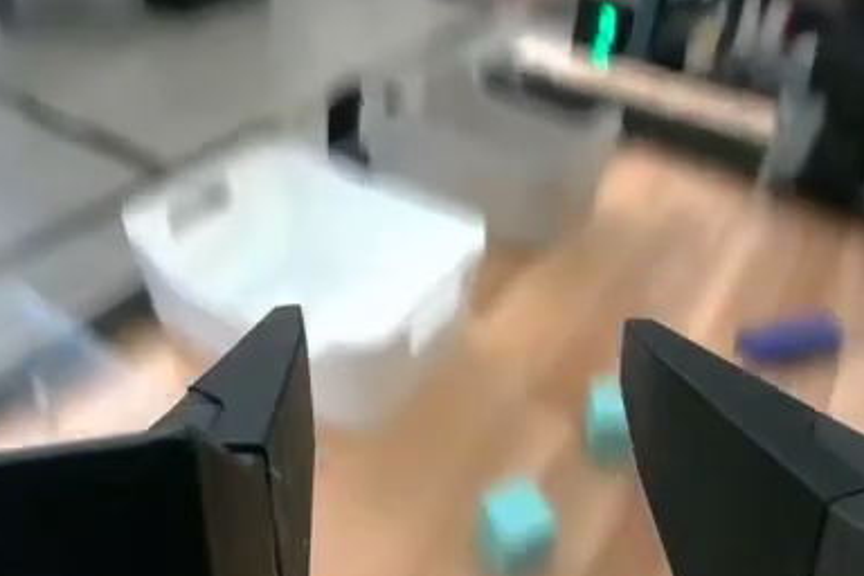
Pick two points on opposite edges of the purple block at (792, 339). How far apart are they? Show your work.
Physical size ≈ 7.6 cm
Opposite edges: (739, 351), (841, 329)
Size in pixels = √((841 − 739)² + (351 − 329)²) = 104 px
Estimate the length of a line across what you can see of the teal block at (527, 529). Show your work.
Physical size ≈ 3.7 cm
Opposite edges: (480, 529), (556, 529)
Size in pixels = 556 − 480 = 76 px
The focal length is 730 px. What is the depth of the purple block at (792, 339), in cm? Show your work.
Distance = focal length × physical size / size in pixels = 730 × 7.6 / 104 = 53.3 cm
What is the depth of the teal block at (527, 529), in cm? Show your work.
Distance = focal length × physical size / size in pixels = 730 × 3.7 / 76 = 35.5 cm
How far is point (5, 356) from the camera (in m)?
0.404
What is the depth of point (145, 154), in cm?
238.2
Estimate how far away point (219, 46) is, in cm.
322.7
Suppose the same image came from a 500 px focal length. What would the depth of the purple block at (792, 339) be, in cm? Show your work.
Distance = focal length × physical size / size in pixels = 500 × 7.6 / 104 = 36.5 cm
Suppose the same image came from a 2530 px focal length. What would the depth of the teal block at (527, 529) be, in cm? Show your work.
Distance = focal length × physical size / size in pixels = 2530 × 3.7 / 76 = 123.2 cm
